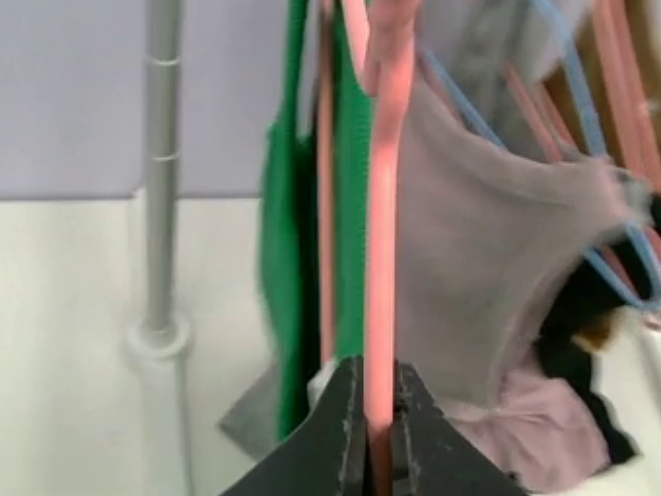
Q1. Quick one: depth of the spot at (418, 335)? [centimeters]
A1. 62.9

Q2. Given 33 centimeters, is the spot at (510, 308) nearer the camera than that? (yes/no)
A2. No

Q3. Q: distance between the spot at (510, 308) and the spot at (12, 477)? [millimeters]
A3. 430

